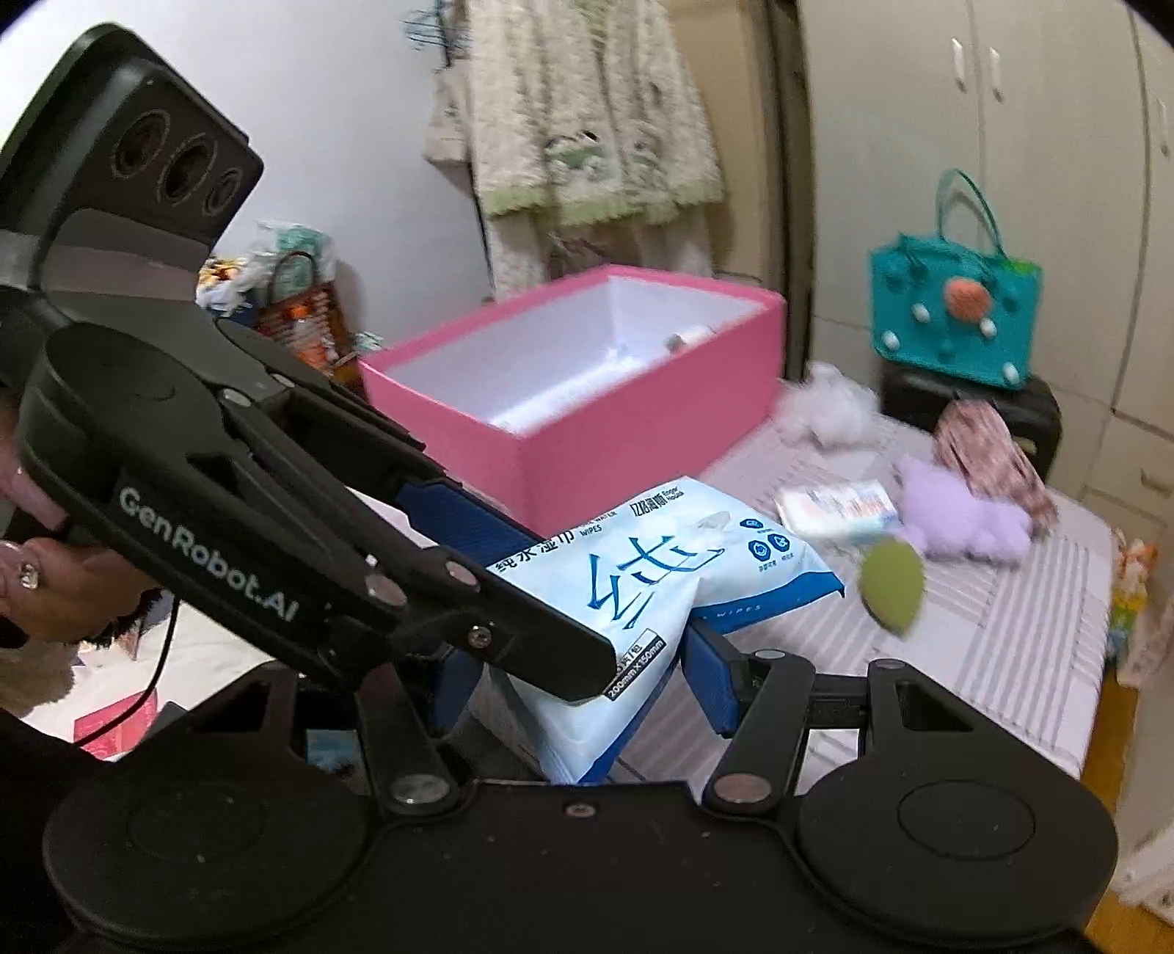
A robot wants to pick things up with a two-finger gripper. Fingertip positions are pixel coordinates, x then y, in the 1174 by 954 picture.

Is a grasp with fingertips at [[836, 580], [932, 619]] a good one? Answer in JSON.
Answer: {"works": true}

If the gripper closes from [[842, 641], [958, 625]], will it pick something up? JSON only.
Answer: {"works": false, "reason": "slips"}

